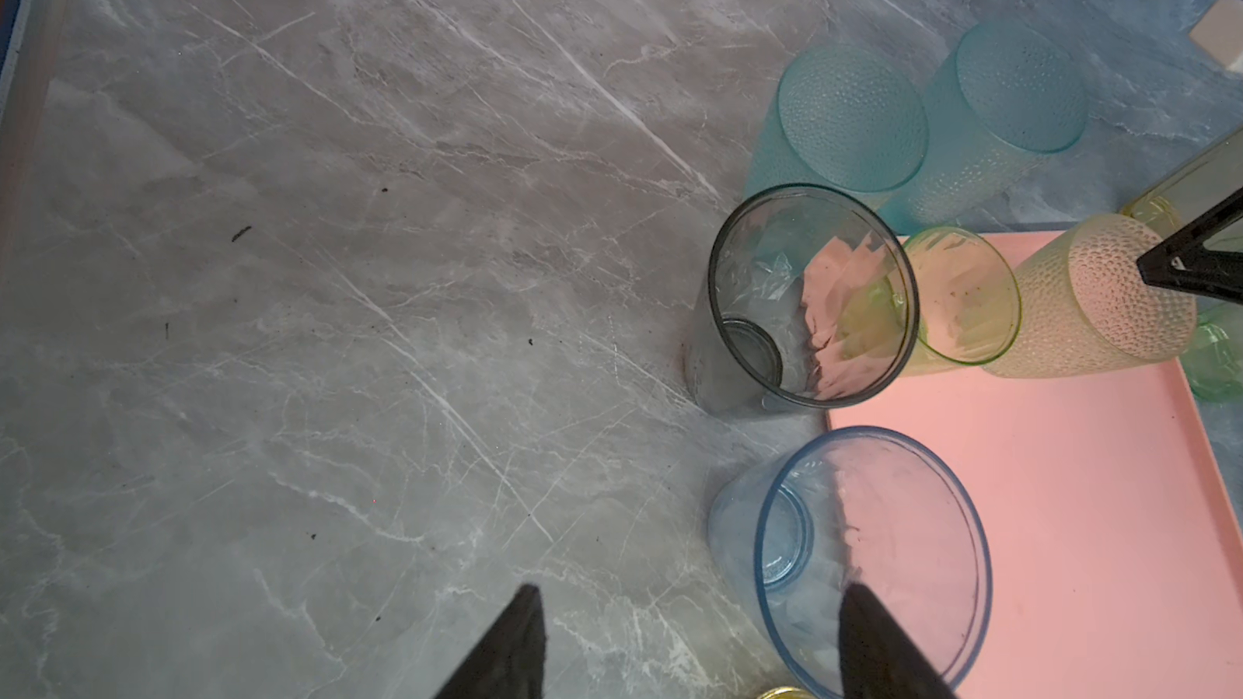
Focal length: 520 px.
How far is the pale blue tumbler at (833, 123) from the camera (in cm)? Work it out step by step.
True size ≈ 8.1 cm
Opposite edges: (765, 117), (927, 133)
Size in the image = √((927 − 765)² + (133 − 117)²) = 163 px
Depth = focal length × true size ÷ size in the image = 520 × 8.1 ÷ 163 = 25.8 cm
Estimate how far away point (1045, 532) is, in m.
0.33
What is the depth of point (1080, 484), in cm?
34.2
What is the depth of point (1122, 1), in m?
0.49
